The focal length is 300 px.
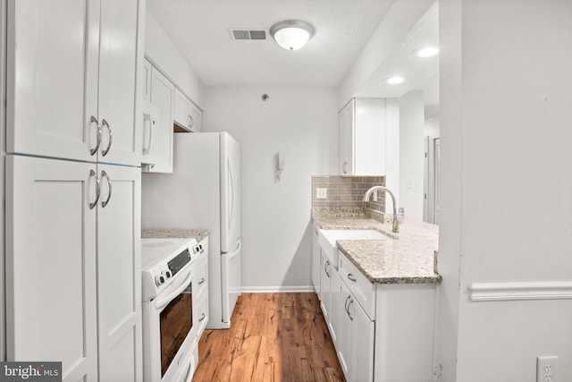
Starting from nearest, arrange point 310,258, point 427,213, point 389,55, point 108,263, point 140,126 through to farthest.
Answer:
point 108,263 < point 140,126 < point 389,55 < point 427,213 < point 310,258

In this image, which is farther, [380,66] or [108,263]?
[380,66]

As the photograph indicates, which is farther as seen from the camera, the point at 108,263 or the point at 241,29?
the point at 241,29

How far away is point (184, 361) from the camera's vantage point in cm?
182

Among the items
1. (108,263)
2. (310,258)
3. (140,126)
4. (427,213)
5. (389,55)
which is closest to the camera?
(108,263)

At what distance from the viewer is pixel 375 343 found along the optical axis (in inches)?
53.7

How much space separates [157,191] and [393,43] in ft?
6.88

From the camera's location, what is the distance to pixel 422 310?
1.36 m

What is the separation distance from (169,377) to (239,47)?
2.36 meters

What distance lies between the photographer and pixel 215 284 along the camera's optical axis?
262 cm

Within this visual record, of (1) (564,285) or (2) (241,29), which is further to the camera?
(2) (241,29)

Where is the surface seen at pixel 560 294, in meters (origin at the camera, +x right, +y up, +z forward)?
(1.10, -0.41, 1.19)

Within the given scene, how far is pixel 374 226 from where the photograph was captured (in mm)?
2775

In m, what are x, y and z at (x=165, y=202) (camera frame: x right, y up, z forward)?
(-1.03, -0.10, 2.54)

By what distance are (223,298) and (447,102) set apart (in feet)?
7.46

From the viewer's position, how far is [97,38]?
0.98 metres

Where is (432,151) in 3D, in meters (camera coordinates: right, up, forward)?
(1.23, 0.33, 2.51)

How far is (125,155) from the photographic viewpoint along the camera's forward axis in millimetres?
1173

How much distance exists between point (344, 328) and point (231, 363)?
89 cm

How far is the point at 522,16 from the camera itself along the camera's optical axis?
1.16 meters

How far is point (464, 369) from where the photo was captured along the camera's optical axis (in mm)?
1188

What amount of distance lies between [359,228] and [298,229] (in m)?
0.87

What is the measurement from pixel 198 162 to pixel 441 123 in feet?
6.17
